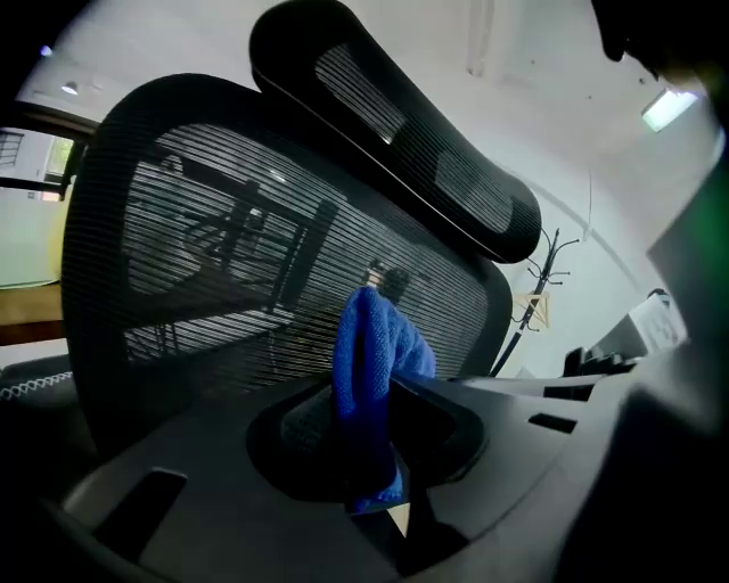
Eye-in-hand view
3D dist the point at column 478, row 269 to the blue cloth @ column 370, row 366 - 212 millimeters
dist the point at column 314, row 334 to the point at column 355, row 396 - 62 millimeters
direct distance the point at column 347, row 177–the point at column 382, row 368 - 132 millimeters
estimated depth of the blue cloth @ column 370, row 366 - 80 millimeters
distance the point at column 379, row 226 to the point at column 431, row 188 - 67 millimeters
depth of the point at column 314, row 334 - 128 millimeters
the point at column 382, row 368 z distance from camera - 80 millimeters
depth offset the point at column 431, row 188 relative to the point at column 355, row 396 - 65 millimeters
